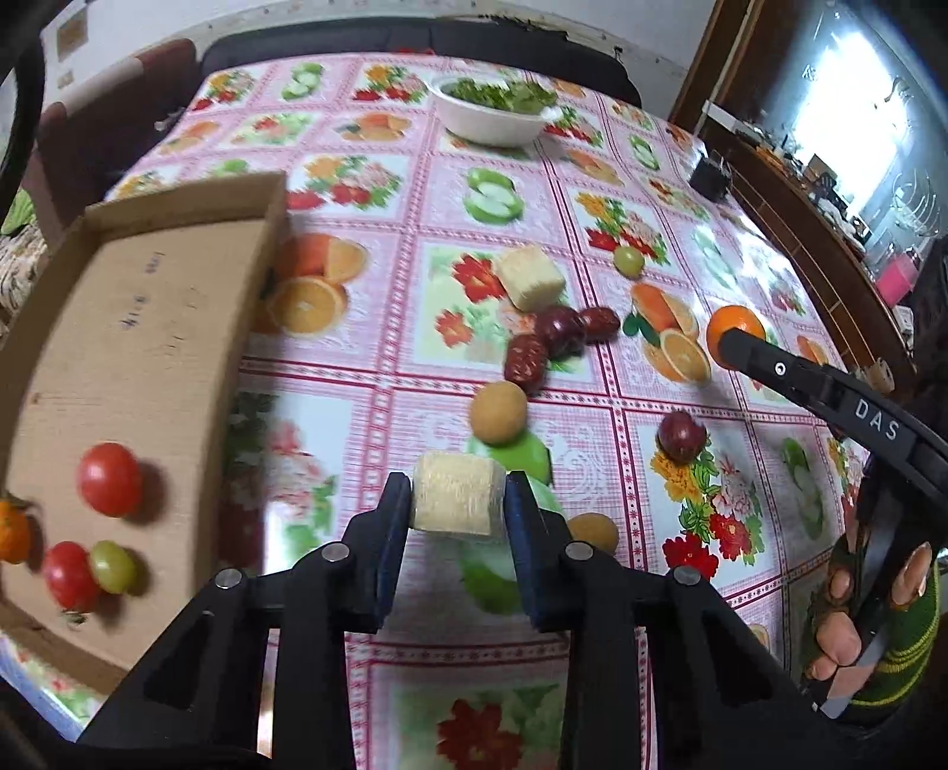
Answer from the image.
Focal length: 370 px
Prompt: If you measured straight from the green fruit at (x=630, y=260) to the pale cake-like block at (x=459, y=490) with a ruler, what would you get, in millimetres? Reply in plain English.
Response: Estimated: 221 mm.

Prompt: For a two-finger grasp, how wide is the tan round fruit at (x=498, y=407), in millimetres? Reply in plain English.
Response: Something like 25 mm.

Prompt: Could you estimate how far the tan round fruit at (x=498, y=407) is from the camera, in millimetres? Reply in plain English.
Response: Approximately 152 mm.

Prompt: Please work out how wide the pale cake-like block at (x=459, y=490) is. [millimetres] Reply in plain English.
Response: I'd put it at 27 mm.

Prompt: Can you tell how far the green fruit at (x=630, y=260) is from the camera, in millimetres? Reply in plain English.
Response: I'd say 237 mm.

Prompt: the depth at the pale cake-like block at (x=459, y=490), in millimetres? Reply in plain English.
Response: The depth is 105 mm.

